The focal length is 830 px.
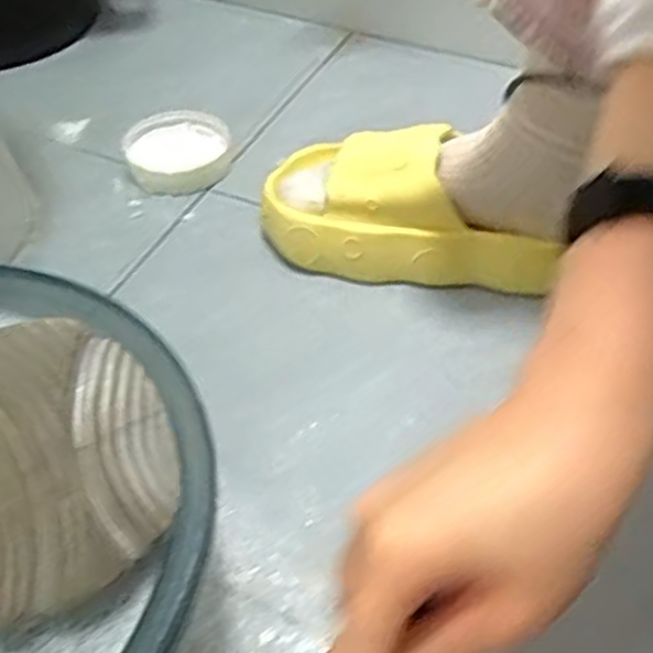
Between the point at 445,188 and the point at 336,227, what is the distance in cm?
8.3

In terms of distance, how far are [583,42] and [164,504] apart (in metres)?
0.324

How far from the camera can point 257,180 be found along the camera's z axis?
0.713m

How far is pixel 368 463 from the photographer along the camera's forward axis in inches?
20.40

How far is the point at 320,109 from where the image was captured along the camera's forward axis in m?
0.787

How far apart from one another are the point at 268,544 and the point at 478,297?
23.6 centimetres

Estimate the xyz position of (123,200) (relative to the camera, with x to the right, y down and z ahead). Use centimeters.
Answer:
(-17.2, -10.7, 69.4)

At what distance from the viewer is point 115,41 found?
2.846ft

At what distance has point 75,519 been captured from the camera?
0.341 metres

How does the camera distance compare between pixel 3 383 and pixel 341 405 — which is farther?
pixel 341 405

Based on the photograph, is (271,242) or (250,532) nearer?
(250,532)

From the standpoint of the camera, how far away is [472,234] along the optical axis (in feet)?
1.925

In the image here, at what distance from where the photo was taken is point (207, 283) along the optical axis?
63.2cm

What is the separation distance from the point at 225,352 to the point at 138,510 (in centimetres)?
23.8

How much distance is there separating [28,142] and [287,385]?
1.162 ft

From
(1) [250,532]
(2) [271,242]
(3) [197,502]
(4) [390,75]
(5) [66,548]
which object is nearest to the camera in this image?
(5) [66,548]

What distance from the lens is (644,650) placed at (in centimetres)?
43.1

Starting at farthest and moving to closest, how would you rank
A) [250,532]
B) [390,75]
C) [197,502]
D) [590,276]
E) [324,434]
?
[390,75] > [324,434] > [250,532] > [197,502] > [590,276]

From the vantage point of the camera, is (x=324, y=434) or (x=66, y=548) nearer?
(x=66, y=548)

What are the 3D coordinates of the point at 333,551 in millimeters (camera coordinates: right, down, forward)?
(4, 127, 475)

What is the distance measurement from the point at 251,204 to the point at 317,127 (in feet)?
0.428

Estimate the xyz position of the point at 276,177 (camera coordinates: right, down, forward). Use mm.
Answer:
(-39, -116, 638)

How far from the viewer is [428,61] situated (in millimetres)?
831
